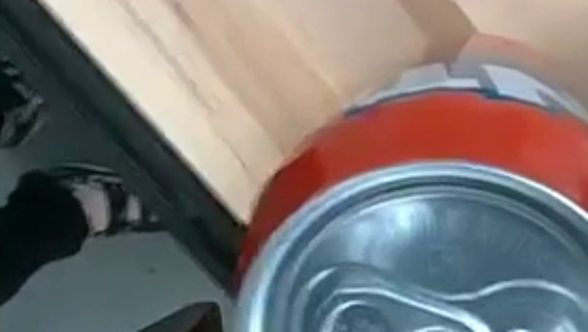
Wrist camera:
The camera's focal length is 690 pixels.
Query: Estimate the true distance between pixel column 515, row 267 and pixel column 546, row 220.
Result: The 3D distance between pixel column 515, row 267 and pixel column 546, row 220 comes to 0.8 cm.
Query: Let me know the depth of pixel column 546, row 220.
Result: The depth of pixel column 546, row 220 is 9.2 cm.
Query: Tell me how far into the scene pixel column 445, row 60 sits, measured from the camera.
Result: Relative to the camera, pixel column 445, row 60 sits at a depth of 19.0 cm.
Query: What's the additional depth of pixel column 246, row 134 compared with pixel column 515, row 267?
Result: From the camera, pixel column 246, row 134 is more distant than pixel column 515, row 267 by 12.0 cm.
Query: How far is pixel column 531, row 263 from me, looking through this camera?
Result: Pixel column 531, row 263 is at a depth of 9.3 cm.
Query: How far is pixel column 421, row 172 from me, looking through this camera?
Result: The estimated depth of pixel column 421, row 172 from the camera is 9.5 cm.
